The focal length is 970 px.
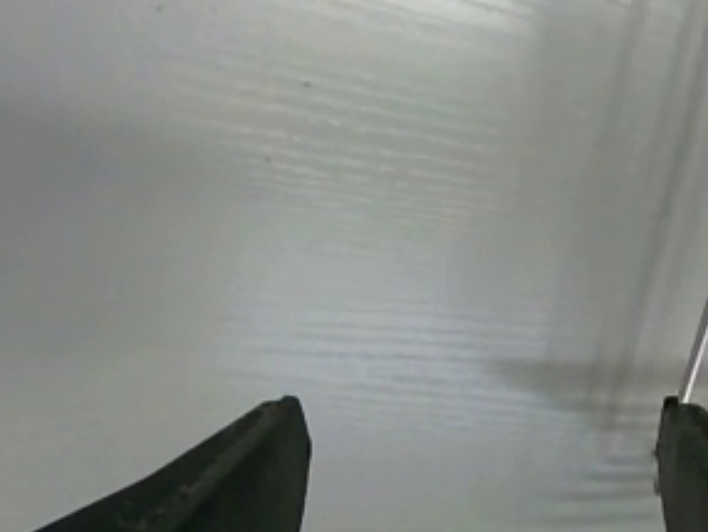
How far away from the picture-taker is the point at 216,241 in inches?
10.52

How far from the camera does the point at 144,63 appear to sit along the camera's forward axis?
24.7 cm

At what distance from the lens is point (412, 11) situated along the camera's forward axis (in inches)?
10.23

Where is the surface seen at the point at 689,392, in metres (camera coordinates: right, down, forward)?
(0.119, 0.045, 0.332)

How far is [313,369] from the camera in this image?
28.9 cm

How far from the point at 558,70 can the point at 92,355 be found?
0.492 feet

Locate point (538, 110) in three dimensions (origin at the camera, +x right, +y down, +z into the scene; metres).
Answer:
(0.054, -0.045, 0.280)

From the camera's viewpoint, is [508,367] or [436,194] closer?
[436,194]

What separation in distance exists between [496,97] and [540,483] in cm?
13.8

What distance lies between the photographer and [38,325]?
0.859ft

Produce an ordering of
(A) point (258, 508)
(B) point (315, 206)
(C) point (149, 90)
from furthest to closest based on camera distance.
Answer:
(B) point (315, 206) > (C) point (149, 90) > (A) point (258, 508)

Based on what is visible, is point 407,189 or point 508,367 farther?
point 508,367

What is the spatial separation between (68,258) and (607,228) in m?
0.157

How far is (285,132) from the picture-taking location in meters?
0.262

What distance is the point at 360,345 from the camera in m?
0.291

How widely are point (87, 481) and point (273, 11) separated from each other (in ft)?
0.450

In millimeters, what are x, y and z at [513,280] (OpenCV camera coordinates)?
(50, 5, 298)

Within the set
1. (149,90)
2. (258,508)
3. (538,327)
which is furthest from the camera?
(538,327)

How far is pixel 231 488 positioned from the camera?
11.3cm

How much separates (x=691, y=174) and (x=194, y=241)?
0.513 feet

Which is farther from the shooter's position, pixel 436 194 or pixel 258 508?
pixel 436 194

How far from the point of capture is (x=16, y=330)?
261 mm

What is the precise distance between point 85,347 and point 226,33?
0.089 m
